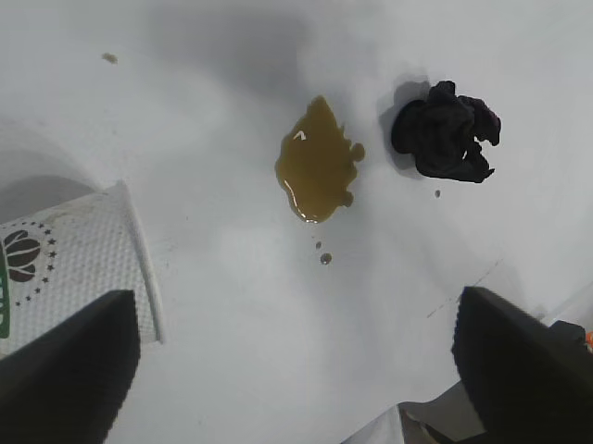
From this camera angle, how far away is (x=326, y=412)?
0.43m

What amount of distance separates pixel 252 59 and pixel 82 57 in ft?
0.38

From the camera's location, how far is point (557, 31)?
0.52 m

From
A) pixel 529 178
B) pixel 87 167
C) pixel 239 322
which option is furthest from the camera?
pixel 529 178

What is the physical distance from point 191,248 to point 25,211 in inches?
4.18

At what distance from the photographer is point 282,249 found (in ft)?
1.24

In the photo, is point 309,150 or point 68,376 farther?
point 309,150

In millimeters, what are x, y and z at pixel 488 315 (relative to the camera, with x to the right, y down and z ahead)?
(41, 23, 106)

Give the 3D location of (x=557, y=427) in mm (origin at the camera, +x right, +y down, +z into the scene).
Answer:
(43, 37, 82)

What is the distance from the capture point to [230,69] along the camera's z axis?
336mm

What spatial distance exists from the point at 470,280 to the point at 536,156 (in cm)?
16.0

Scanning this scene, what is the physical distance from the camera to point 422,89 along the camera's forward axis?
1.365 feet

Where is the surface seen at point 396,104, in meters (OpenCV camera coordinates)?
(0.079, -0.090, 0.407)

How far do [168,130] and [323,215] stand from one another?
0.461 ft

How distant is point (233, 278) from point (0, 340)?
174 mm

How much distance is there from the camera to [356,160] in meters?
0.40

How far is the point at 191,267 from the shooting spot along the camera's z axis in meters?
0.34

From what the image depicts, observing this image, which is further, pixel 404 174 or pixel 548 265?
pixel 548 265

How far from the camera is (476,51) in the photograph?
1.444 ft

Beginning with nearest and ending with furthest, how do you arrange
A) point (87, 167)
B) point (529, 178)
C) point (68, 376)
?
1. point (68, 376)
2. point (87, 167)
3. point (529, 178)

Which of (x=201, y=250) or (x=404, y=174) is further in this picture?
(x=404, y=174)

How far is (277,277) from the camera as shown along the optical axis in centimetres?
37.9

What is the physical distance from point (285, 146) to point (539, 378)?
0.957 ft
